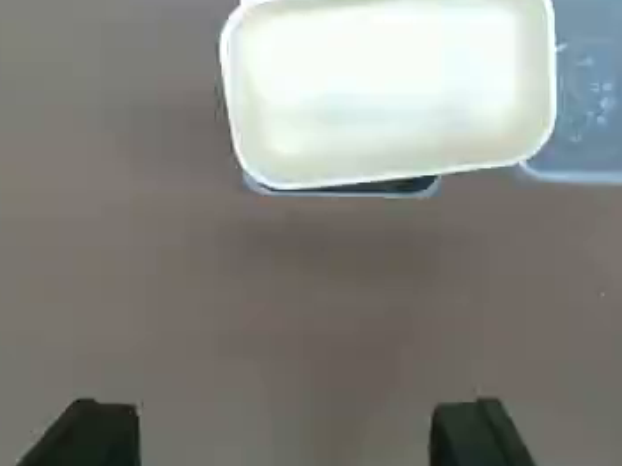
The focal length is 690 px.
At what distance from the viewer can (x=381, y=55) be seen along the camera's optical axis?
0.453m

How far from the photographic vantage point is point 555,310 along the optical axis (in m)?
0.556

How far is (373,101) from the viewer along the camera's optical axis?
46.3 cm

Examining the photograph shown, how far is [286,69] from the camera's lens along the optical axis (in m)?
0.462

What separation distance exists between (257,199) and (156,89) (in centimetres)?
11.1

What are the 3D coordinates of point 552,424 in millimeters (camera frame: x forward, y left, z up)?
(594, -209, -165)

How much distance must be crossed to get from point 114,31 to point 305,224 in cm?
20.1

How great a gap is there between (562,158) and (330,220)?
0.600ft

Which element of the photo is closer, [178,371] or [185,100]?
[185,100]

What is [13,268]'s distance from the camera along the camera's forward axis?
1.834ft

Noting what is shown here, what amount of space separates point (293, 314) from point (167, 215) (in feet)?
0.423

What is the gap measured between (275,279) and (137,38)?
0.695ft

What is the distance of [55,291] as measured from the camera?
1.854 feet

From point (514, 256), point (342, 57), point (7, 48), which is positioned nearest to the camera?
point (342, 57)

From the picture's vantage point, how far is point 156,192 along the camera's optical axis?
0.531 meters

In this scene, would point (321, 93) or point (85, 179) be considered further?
point (85, 179)

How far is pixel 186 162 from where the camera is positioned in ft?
1.714

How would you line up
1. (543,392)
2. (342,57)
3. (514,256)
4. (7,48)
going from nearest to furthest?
1. (342,57)
2. (7,48)
3. (514,256)
4. (543,392)

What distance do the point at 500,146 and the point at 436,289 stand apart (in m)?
0.165

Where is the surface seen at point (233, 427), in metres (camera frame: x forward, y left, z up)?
(0.607, 0.067, -0.169)

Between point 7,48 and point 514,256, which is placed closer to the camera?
point 7,48

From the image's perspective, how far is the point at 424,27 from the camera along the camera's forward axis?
17.44 inches

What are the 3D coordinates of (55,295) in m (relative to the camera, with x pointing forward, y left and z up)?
(0.566, 0.207, -0.050)
